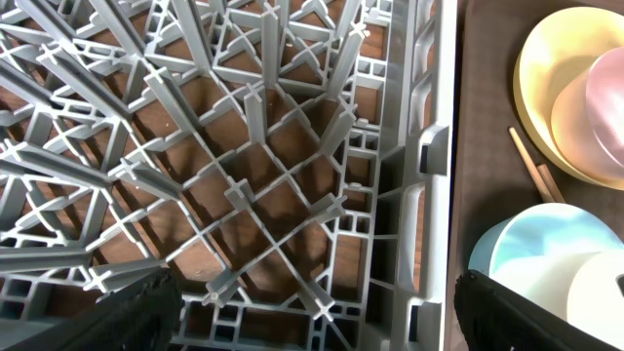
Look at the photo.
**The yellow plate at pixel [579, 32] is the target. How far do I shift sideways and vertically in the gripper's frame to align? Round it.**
26 cm to the right, 6 cm up.

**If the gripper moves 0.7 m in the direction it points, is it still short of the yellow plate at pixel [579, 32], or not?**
No.

